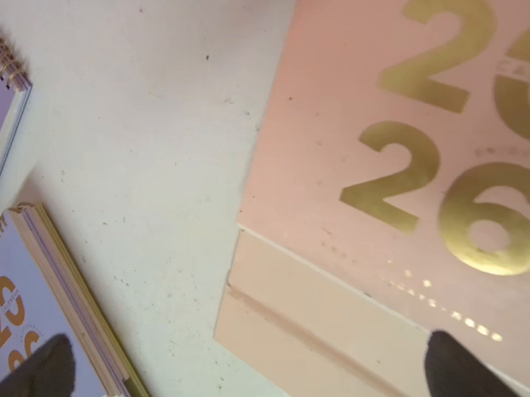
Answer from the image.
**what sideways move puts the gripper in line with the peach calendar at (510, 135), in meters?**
Looks like 0.093 m to the right.

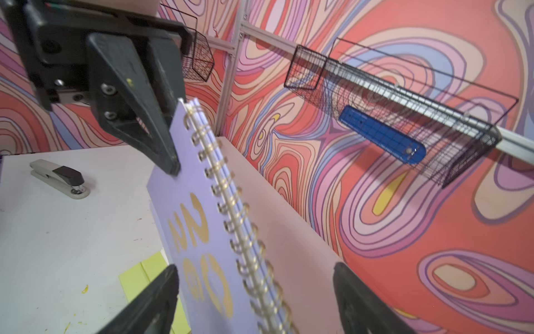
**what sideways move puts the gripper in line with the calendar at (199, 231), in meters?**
Looks like 0.040 m to the left.

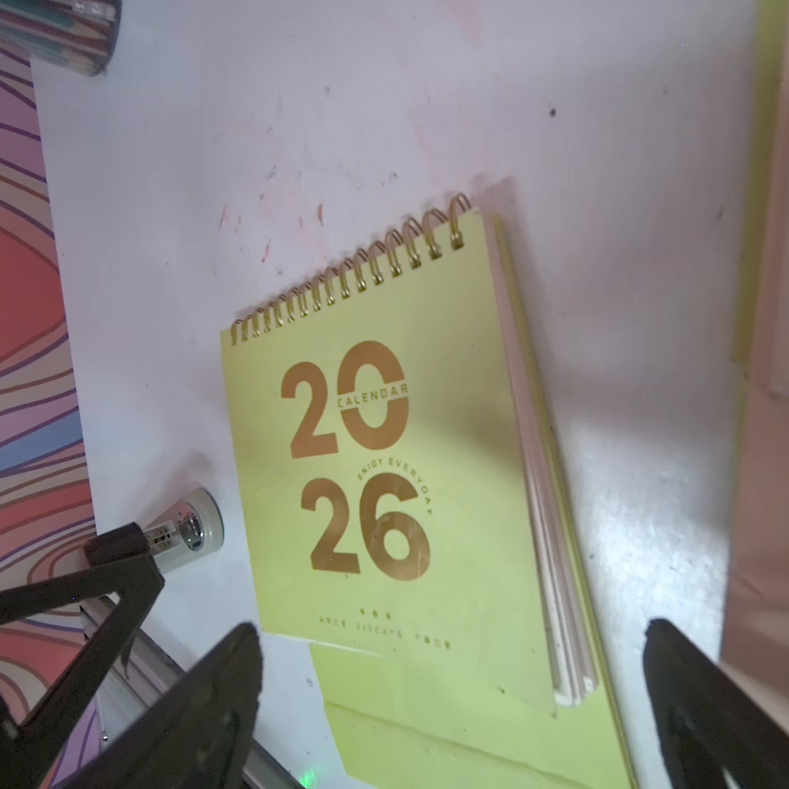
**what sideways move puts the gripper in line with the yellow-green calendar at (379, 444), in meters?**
Looks like 0.029 m to the left.

